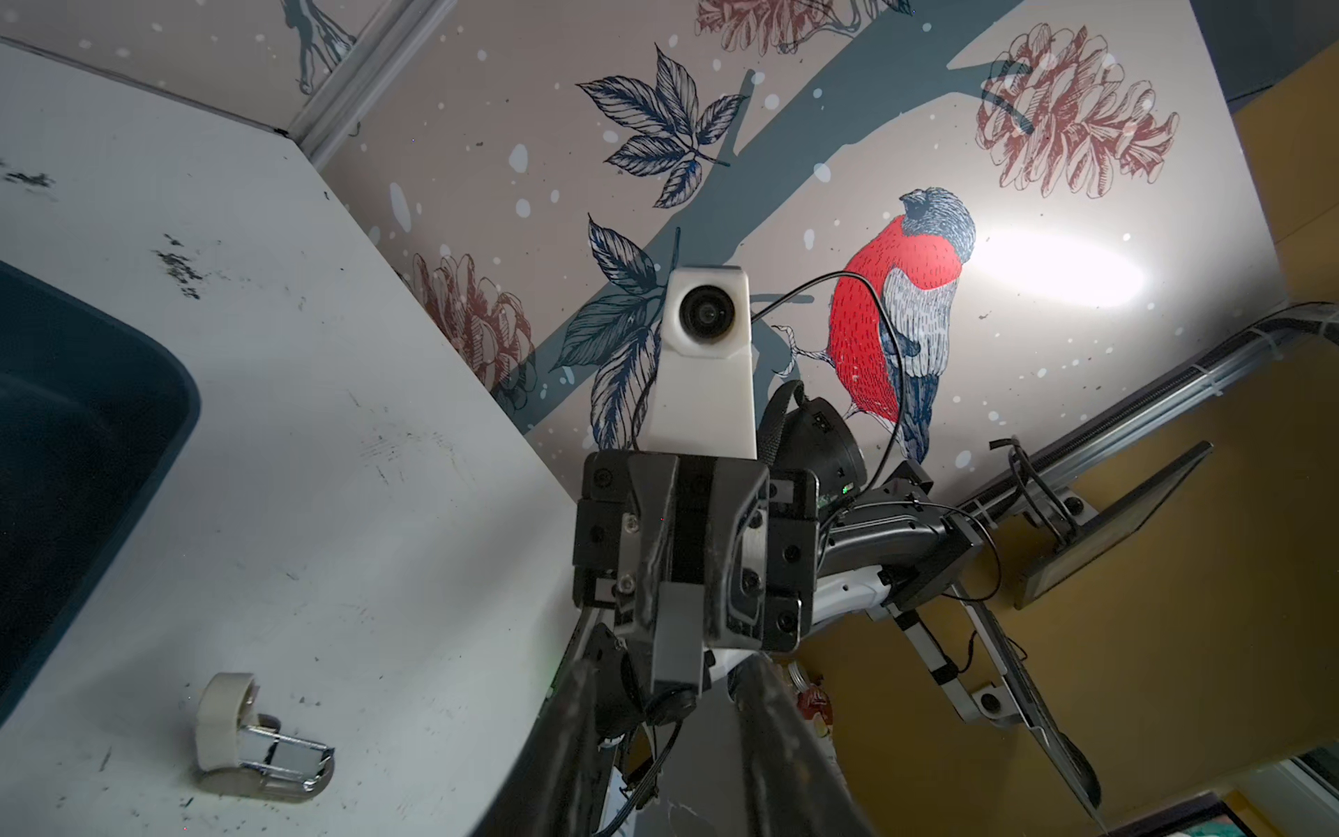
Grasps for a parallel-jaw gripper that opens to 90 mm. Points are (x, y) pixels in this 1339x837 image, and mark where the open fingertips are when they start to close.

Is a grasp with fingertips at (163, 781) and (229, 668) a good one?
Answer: Yes

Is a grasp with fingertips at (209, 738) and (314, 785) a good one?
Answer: No

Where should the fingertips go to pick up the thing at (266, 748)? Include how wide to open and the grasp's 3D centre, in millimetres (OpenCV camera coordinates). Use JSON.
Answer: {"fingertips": [[242, 806], [276, 707]], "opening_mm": 46, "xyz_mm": [-226, 180, 263]}

